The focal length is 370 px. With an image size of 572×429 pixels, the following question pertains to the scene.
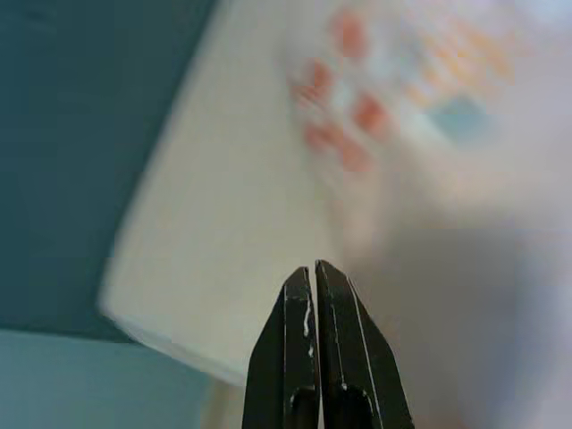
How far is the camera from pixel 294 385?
6.8 cm

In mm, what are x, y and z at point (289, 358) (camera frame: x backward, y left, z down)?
(-74, 0, 29)

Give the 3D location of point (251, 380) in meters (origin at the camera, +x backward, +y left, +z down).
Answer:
(-0.074, 0.008, 0.034)

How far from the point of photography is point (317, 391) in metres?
0.069

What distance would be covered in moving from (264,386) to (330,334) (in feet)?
0.056

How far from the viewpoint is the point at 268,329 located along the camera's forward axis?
0.275 ft

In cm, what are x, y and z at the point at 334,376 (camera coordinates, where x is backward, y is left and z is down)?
(-7.0, -0.9, 3.1)

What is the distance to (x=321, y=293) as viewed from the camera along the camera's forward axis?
9.2 centimetres

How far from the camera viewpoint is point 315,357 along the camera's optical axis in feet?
0.242

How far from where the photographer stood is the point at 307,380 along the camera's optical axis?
2.72 inches

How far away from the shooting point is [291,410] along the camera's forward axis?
0.218 feet

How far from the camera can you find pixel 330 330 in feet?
0.257

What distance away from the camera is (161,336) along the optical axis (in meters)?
0.374
